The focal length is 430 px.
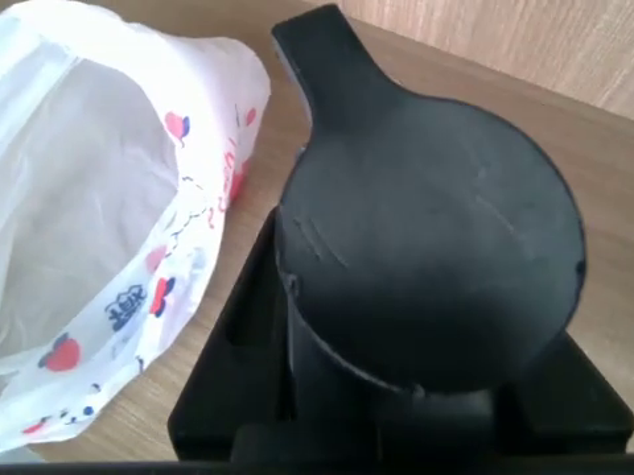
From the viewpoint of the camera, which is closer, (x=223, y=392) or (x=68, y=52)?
(x=223, y=392)

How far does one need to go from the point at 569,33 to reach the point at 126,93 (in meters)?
0.39

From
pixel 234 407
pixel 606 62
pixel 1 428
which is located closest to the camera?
pixel 234 407

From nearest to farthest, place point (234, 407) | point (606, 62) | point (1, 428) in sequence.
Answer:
point (234, 407), point (1, 428), point (606, 62)

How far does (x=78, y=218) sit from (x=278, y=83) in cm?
22.6

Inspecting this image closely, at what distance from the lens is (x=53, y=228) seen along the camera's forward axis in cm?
38.6

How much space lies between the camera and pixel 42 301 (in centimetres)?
36.3

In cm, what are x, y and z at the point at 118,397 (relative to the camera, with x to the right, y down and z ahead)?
(-15.3, 12.4, 33.4)

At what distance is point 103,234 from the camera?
38.3 cm

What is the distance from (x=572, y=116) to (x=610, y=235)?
0.379ft

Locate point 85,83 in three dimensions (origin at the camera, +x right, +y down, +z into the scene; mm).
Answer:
(-203, -135, 380)

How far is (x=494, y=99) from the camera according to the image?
15.75 inches

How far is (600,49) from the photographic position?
0.34m

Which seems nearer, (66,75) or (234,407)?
(234,407)

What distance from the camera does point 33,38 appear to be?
0.34m

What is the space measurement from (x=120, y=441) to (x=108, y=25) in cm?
30.2

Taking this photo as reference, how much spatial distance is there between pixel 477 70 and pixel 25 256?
0.45m

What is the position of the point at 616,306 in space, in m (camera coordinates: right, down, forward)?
(0.234, 0.054, 0.328)

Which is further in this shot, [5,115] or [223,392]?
[5,115]

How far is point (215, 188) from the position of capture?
310 mm

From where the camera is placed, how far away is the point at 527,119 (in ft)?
1.28

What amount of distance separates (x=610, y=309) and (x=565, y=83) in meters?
0.20

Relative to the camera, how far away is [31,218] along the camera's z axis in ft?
1.26
